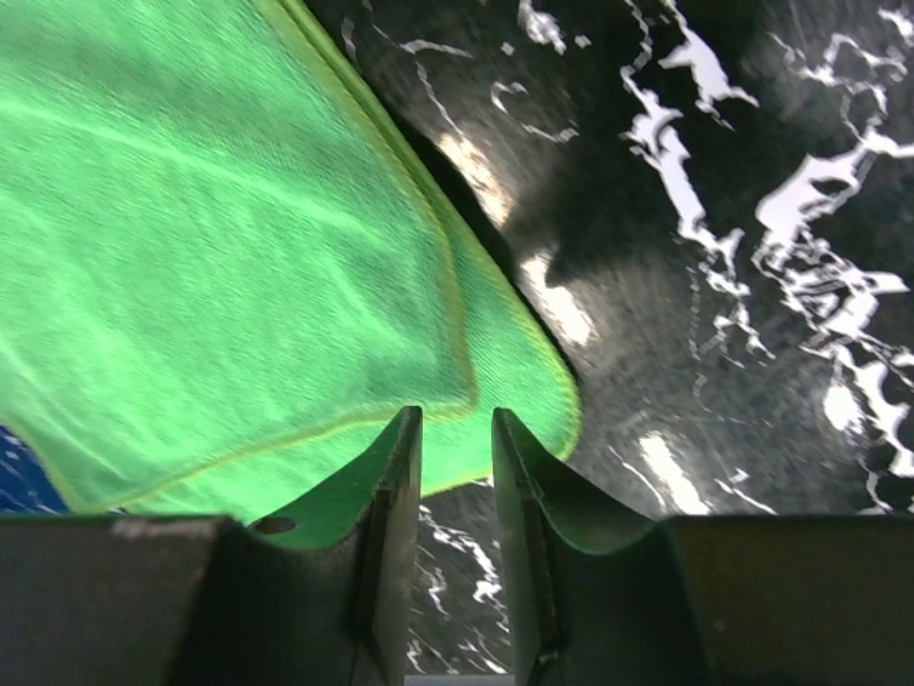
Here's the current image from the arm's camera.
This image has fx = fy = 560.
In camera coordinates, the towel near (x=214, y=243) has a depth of 193 mm.
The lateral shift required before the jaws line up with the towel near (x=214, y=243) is 84 mm left.
